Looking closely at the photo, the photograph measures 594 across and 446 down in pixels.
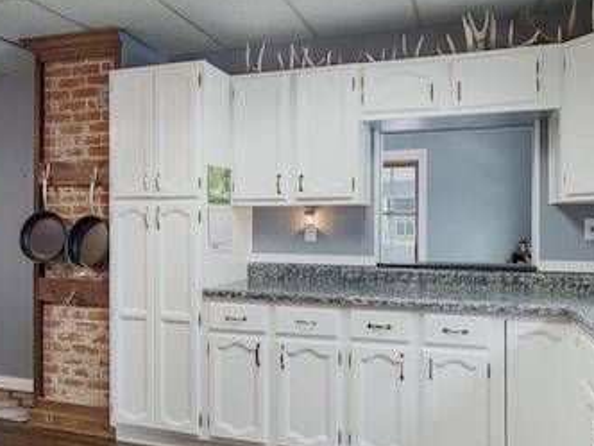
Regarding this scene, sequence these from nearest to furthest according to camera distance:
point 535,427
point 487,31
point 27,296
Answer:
point 535,427 → point 487,31 → point 27,296

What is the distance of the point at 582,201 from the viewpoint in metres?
2.72

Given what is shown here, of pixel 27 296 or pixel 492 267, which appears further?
pixel 27 296

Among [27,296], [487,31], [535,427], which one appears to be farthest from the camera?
[27,296]

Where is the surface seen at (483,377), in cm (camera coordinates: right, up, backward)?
(87, -72, -254)

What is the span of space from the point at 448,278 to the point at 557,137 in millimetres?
933

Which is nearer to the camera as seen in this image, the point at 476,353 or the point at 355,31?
the point at 476,353

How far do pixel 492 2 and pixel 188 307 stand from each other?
90.3 inches

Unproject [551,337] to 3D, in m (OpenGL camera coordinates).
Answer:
(1.13, -0.51, -2.45)

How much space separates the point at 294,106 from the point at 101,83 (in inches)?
50.3

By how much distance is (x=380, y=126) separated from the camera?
10.4 feet

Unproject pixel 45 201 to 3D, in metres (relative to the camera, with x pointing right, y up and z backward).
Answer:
(-1.66, 0.14, -3.61)

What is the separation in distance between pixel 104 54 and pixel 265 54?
1.01 m

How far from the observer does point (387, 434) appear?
2.67m

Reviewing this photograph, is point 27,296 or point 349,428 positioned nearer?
point 349,428

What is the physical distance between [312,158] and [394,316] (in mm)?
1009

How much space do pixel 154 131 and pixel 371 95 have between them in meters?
1.23

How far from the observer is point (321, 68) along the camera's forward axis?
3.11 metres

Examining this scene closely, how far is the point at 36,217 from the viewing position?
3594 millimetres

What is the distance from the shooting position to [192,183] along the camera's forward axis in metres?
3.05

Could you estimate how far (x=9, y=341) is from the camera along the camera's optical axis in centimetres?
429

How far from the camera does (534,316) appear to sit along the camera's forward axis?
97.0 inches

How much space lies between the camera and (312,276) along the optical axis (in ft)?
11.2
